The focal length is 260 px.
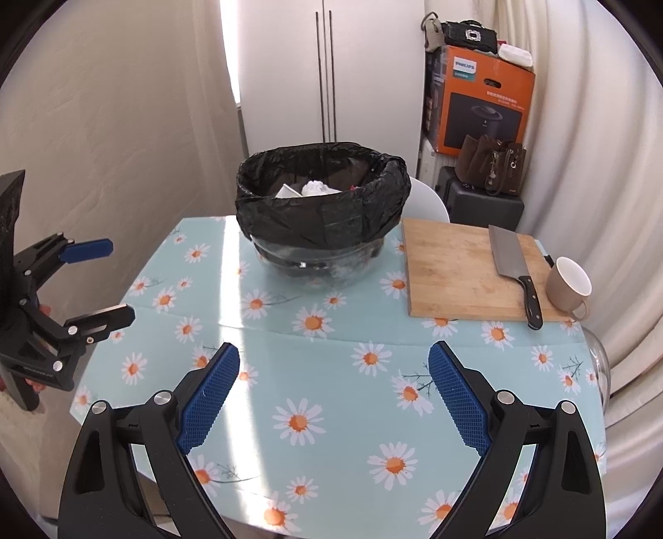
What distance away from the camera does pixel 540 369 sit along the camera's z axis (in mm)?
289

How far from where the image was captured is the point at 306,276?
393 mm

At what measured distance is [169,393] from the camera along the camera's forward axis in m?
0.069

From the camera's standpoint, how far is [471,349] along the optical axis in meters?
0.335

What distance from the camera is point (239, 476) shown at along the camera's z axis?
0.227 meters

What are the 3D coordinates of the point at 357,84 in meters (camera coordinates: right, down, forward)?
(0.136, -0.964, 1.019)

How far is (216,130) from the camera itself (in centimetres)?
100.0

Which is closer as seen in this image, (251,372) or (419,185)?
(251,372)

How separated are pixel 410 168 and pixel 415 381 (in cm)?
131.1

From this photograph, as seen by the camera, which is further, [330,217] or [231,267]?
[231,267]

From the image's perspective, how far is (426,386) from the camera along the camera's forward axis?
1.002ft

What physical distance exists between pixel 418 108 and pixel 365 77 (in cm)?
31.6

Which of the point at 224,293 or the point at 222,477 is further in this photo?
the point at 224,293

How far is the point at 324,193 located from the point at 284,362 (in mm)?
256

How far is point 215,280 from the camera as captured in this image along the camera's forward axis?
0.457 m

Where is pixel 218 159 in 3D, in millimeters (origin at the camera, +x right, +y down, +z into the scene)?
(-554, -571, 1076)

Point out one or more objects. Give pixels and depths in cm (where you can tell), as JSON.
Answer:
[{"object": "bin", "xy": [323, 216], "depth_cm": 29.8}, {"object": "wooden cutting board", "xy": [455, 269], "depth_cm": 42.7}, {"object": "cleaver", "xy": [511, 265], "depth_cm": 41.8}, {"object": "beige cup", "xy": [567, 288]}]

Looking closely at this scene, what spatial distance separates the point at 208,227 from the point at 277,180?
247mm
